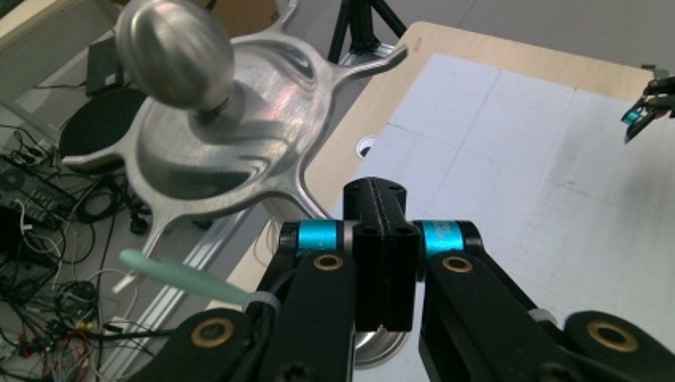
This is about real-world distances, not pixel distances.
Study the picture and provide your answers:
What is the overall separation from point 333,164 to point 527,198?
306 millimetres

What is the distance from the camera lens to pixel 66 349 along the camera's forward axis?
114.2 cm

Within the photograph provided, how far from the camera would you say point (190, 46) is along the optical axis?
9.8 cm

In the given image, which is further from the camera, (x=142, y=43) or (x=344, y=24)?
(x=344, y=24)

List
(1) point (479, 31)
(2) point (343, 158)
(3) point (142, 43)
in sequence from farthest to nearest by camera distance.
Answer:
(1) point (479, 31) > (2) point (343, 158) > (3) point (142, 43)

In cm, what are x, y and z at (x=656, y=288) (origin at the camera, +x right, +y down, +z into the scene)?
(38.7, 12.0, 41.8)

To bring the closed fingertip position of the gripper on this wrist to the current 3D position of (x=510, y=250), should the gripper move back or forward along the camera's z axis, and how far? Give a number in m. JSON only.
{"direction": "forward", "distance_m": 0.354}

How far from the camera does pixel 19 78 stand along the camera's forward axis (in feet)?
5.55

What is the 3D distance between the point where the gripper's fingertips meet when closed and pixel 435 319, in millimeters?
48

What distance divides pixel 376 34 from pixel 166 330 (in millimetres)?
1537

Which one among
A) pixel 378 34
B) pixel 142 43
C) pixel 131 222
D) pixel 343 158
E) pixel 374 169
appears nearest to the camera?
pixel 142 43

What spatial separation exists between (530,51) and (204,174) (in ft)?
2.38

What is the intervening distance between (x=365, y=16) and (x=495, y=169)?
1.16 m

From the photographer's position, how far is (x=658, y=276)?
0.42 metres

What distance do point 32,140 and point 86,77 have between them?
42.0cm

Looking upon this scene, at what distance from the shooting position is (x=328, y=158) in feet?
2.00

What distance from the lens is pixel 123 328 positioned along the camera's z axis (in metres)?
1.14

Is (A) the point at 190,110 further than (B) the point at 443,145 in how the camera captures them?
No

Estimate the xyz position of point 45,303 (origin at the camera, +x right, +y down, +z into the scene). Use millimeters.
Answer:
(-1049, 404, 1231)

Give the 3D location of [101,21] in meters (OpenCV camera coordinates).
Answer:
(-1.074, -0.767, 1.556)

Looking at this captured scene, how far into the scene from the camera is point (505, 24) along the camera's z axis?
1541mm

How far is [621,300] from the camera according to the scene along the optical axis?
417mm

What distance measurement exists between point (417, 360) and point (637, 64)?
1537mm

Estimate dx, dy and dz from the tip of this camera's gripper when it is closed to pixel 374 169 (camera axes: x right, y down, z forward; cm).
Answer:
(5.1, -4.2, 45.0)

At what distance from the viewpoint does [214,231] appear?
1.28 m

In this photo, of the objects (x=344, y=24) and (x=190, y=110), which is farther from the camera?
(x=344, y=24)

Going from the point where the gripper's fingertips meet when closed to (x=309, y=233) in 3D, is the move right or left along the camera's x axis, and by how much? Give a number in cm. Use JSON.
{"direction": "left", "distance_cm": 1.7}
